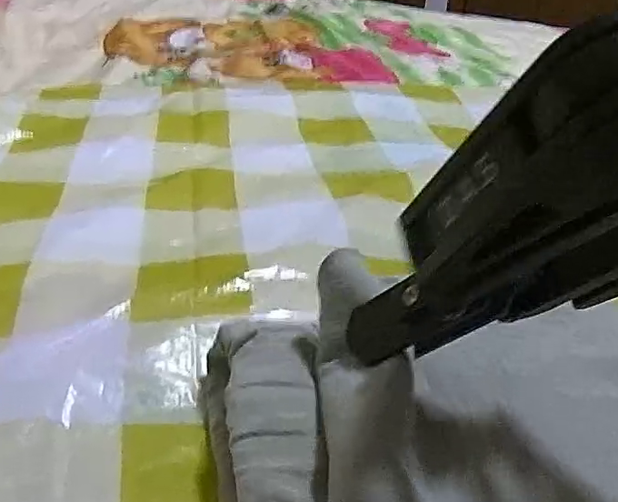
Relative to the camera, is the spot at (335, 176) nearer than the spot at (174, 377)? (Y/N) N
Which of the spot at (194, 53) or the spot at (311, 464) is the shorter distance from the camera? the spot at (311, 464)
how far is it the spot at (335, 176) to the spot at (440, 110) 21cm
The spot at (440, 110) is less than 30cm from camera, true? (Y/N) N
